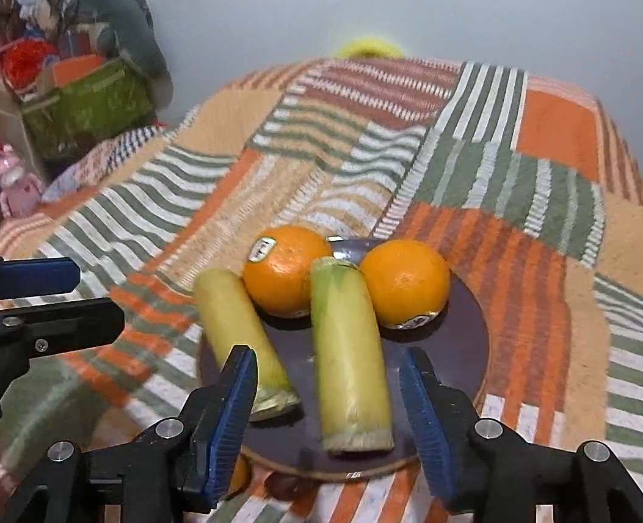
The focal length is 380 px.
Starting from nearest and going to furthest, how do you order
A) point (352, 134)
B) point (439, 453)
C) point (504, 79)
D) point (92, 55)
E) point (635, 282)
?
1. point (439, 453)
2. point (635, 282)
3. point (352, 134)
4. point (504, 79)
5. point (92, 55)

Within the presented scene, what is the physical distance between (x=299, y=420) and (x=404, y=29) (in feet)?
3.933

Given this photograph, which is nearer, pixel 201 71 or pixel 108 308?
pixel 108 308

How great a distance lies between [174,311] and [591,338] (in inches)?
12.45

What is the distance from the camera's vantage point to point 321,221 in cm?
33.5

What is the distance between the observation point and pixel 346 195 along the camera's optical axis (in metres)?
0.356

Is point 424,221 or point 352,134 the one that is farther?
point 352,134

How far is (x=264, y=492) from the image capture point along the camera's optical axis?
0.597 feet

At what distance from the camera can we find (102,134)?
4.065 ft

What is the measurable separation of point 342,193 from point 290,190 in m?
0.056

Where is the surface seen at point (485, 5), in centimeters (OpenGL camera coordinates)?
(49.5, 78.0, -87.1)

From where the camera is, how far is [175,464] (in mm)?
66

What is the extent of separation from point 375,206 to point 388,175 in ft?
0.143

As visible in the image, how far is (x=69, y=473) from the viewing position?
2.11 inches

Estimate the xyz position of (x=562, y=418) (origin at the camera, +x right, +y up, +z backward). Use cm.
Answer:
(14.9, -9.7, -18.3)

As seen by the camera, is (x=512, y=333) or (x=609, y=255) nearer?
(x=512, y=333)

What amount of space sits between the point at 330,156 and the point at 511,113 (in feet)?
0.830

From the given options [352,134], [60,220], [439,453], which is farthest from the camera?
[352,134]

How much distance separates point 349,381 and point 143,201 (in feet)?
1.081

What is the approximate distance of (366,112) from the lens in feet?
1.461

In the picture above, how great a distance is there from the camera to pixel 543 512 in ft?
0.485

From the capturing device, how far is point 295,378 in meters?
0.234

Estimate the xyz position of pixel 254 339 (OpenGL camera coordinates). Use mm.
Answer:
(-40, -46, -220)
